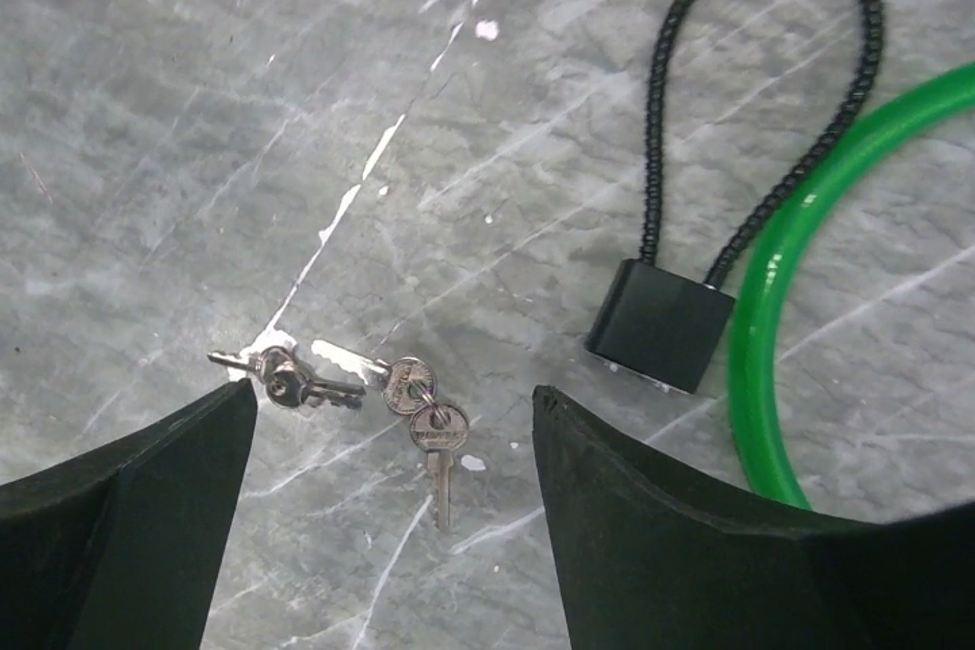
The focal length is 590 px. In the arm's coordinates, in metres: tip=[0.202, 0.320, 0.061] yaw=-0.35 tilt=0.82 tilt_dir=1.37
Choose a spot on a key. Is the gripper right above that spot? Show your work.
Key: at (390, 378)
Where the gripper would land: (420, 368)
Offset right in the image ≈ -0.009 m
Offset up in the image ≈ -0.003 m
Image right, in the arm's axes = (cos(yaw), sin(yaw)) = (cos(-0.35), sin(-0.35)) = (0.939, -0.343)
Image up, in the arm's axes = (-sin(yaw), cos(yaw)) = (0.343, 0.939)
Move = offset right × image right + offset up × image up = -0.009 × (0.939, -0.343) + (-0.003) × (0.343, 0.939) = (-0.009, 0.000) m
New position = tip + move = (0.202, 0.320) + (-0.009, 0.000) = (0.193, 0.320) m
Length of the move = √((-0.009)² + 0.000²) = 0.009 m
Lined up (within 0.02 m)? 0.009 < 0.02, so yes
